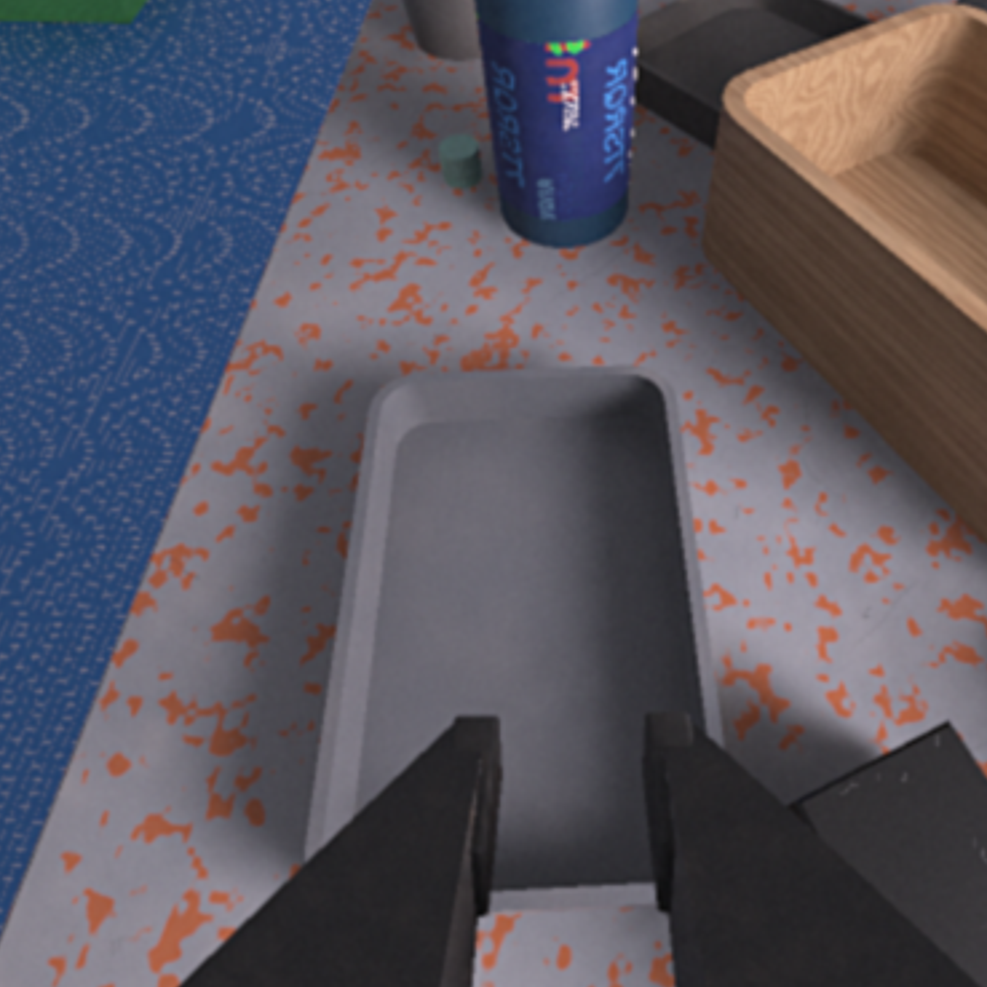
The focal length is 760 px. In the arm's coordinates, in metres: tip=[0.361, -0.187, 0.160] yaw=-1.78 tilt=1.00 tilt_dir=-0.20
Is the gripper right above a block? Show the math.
Block: at (980, 892)
Where the gripper would land if it went straight down: (582, 836)
Offset right in the image ≈ 0.078 m
Offset up in the image ≈ -0.015 m
Image right, in the arm's axes = (cos(yaw), sin(yaw)) = (cos(-1.78), sin(-1.78)) = (-0.208, -0.978)
Image up, in the arm's axes = (-sin(yaw), cos(yaw)) = (0.978, -0.208)
Move = offset right × image right + offset up × image up = 0.078 × (-0.208, -0.978) + (-0.015) × (0.978, -0.208) = (-0.031, -0.073) m
New position = tip + move = (0.361, -0.187) + (-0.031, -0.073) = (0.330, -0.260) m
Length of the move = √((-0.031)² + (-0.073)²) = 0.079 m
Lined up (within 0.02 m)? 0.079 ≥ 0.02, so no
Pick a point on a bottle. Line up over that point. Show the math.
Bottle: at (557, 14)
Where the gripper would land if it went straight down: (582, 836)
Offset right in the image ≈ -0.003 m
Offset up in the image ≈ 0.212 m
Image right, in the arm's axes = (cos(yaw), sin(yaw)) = (cos(-1.78), sin(-1.78)) = (-0.208, -0.978)
Image up, in the arm's axes = (-sin(yaw), cos(yaw)) = (0.978, -0.208)
Move = offset right × image right + offset up × image up = -0.003 × (-0.208, -0.978) + 0.212 × (0.978, -0.208) = (0.208, -0.041) m
New position = tip + move = (0.361, -0.187) + (0.208, -0.041) = (0.569, -0.228) m
Length of the move = √(0.208² + (-0.041)²) = 0.212 m
Lined up already (within 0.02 m)? 0.212 ≥ 0.02, so no
